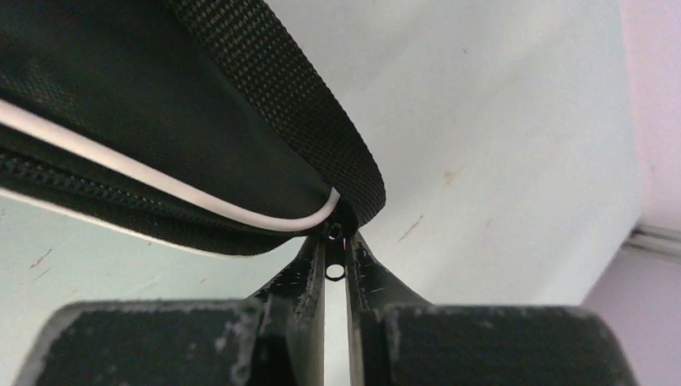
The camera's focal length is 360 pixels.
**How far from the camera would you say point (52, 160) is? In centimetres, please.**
9.1 centimetres

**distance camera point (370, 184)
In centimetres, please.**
12.9 centimetres

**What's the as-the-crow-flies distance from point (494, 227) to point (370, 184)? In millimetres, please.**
205 millimetres

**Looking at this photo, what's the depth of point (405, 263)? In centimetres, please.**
24.6 centimetres

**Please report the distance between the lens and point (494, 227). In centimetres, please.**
29.5 centimetres

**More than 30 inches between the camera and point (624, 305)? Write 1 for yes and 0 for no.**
0

